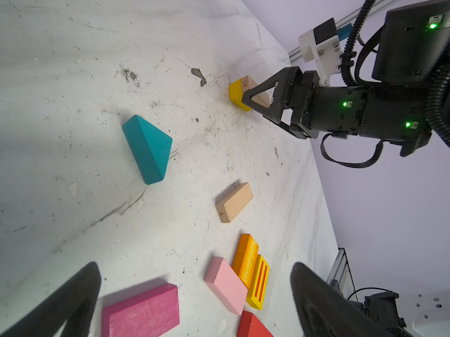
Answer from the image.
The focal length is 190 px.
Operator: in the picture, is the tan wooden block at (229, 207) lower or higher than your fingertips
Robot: In the picture, the tan wooden block at (229, 207) appears higher than the fingertips.
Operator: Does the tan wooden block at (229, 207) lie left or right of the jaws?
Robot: Pretty sure it's right.
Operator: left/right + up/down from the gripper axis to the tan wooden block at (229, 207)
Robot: The gripper should go 44 mm right and 71 mm down.
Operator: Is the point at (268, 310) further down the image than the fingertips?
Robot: Yes.
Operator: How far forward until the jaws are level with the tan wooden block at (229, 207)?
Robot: It's 139 mm.
